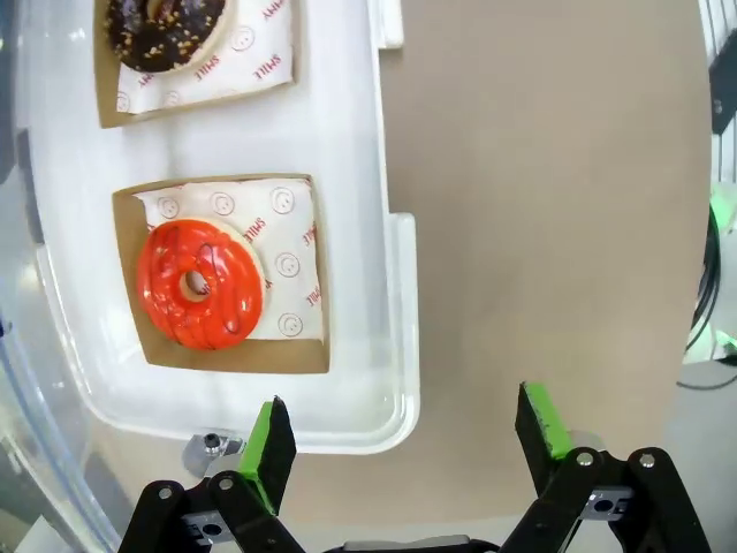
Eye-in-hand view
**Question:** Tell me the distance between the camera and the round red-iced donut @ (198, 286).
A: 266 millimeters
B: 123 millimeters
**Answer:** A: 266 millimeters

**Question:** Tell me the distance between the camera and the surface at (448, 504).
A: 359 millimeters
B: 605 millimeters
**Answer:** A: 359 millimeters

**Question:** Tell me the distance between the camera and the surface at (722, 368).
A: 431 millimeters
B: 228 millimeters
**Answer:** A: 431 millimeters

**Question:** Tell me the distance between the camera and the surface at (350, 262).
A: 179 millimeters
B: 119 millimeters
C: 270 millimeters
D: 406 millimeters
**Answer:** C: 270 millimeters

